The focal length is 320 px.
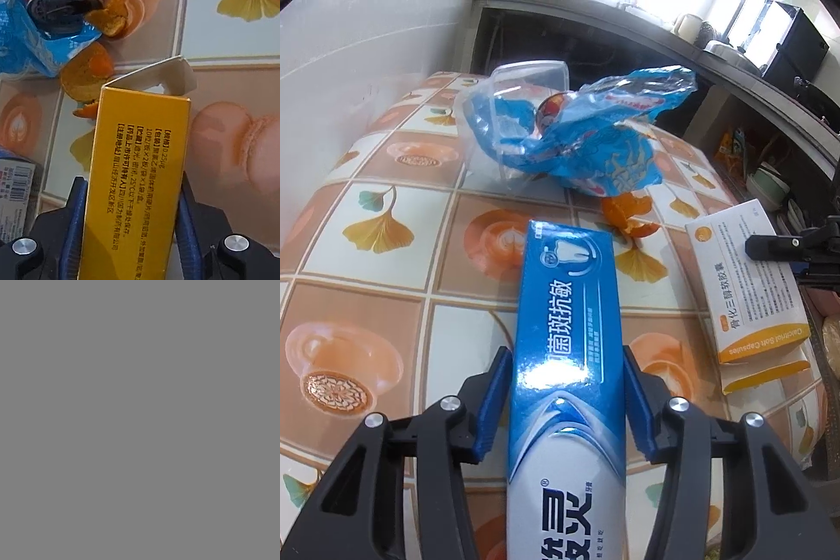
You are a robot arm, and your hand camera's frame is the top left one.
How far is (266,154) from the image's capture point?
149 millimetres

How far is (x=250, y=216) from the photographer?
0.483 feet

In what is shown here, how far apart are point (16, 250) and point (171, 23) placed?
167 millimetres

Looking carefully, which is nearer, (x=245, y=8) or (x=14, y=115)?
(x=245, y=8)

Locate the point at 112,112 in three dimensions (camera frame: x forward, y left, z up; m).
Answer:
(0.101, 0.009, 0.009)

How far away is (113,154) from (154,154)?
13 millimetres

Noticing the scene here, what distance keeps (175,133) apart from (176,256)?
89 mm

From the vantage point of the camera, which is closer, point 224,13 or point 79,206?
point 79,206

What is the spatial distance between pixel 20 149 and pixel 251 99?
0.188m

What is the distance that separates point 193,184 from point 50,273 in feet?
0.348

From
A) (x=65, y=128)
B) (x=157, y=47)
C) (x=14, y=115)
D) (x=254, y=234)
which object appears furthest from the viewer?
(x=14, y=115)

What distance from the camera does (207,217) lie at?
0.317 feet

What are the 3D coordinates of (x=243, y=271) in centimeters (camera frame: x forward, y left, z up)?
(7.2, -2.6, -3.4)

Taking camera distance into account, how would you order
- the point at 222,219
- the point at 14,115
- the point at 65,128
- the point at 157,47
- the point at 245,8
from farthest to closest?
the point at 14,115
the point at 65,128
the point at 157,47
the point at 245,8
the point at 222,219

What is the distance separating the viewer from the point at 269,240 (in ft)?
0.456

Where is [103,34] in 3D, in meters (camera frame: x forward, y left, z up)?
(0.224, 0.027, 0.077)

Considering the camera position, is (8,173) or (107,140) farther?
(8,173)

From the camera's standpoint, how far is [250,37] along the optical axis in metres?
0.164

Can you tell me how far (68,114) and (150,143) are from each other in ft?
0.469

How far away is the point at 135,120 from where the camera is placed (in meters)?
0.102

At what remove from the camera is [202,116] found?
173 millimetres

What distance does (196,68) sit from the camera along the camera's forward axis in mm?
180

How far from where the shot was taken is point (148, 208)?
4.05 inches
